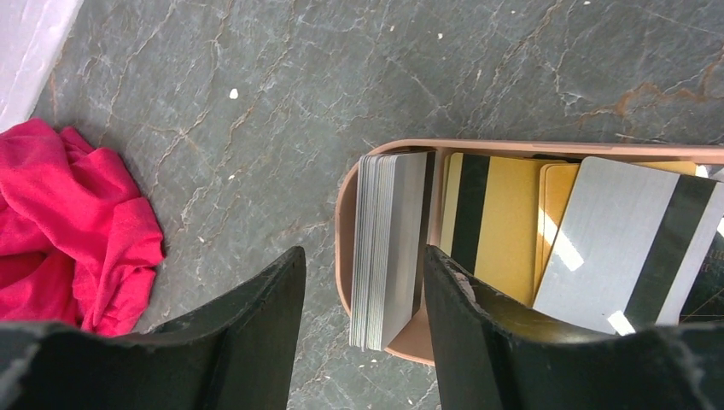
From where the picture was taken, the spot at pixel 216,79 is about 24.3 centimeters away.
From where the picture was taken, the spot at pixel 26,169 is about 25.6 centimeters away.
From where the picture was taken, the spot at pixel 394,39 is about 19.1 centimeters away.
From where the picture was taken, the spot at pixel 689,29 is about 14.3 centimeters away.
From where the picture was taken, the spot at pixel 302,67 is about 21.6 centimeters away.
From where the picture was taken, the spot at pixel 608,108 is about 15.8 centimeters away.
